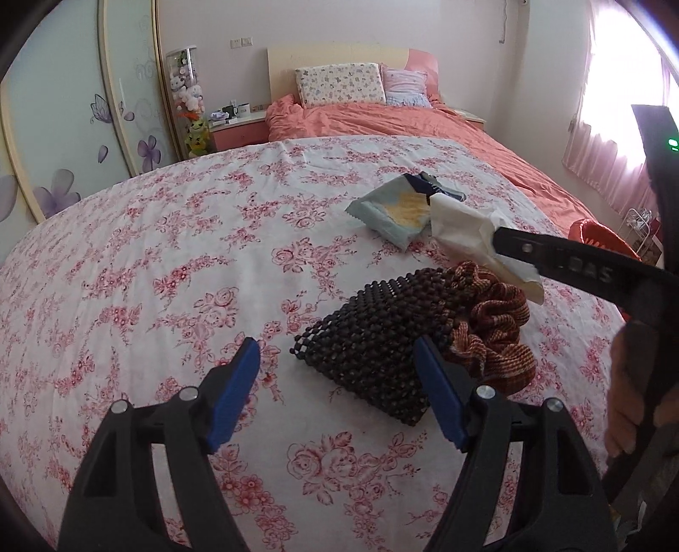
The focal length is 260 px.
which is deeper the red-brown scrunchie at x=492, y=323 or the flowered tablecloth at x=178, y=263 flowered tablecloth
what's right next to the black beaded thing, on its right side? A bunched-up reddish-brown plaid fabric piece is right beside it.
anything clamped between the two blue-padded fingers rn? No, nothing is gripped
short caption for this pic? Open gripper over a floral cloth in a bedroom
Say the depth of the point at x=465, y=143. Give it in cm. 122.2
